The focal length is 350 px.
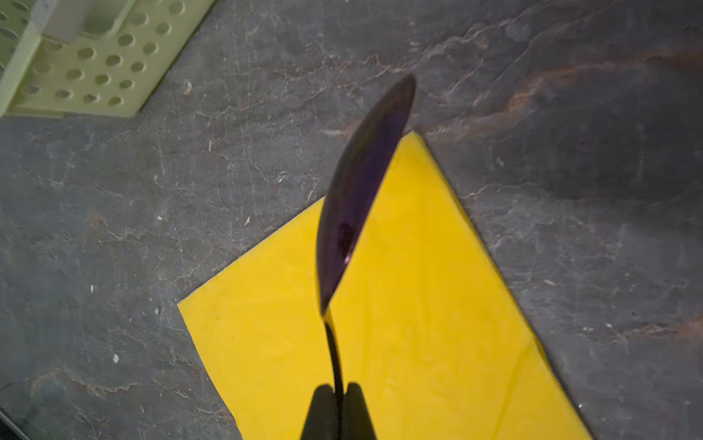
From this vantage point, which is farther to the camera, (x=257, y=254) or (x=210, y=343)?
(x=210, y=343)

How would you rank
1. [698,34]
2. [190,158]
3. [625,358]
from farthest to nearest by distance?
[190,158]
[625,358]
[698,34]

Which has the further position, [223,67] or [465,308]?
[223,67]

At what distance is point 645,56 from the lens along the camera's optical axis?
14.1cm

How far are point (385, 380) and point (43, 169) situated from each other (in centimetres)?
33.8

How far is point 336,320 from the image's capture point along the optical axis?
20.4 cm

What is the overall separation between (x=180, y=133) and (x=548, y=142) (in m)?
0.221

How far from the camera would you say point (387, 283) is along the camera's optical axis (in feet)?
0.623

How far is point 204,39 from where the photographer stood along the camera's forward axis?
0.712ft

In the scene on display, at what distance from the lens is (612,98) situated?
0.146 meters

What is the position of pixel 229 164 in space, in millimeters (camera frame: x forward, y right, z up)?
(222, -80, 34)

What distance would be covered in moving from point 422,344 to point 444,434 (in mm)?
47

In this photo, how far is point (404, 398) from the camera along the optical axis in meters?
0.194

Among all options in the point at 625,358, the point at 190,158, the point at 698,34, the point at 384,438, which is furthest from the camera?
the point at 190,158

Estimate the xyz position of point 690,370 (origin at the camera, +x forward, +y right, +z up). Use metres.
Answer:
(0.148, 0.139, -0.058)

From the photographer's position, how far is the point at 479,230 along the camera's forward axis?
171 mm

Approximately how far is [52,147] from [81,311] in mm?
137

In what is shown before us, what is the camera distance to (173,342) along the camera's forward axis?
0.856 ft

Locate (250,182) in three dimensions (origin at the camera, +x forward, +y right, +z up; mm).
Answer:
(218, -65, 22)

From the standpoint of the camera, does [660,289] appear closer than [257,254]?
Yes

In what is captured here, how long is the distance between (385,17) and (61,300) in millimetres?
356

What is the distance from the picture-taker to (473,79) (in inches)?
6.45

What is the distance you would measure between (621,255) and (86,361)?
15.81 inches
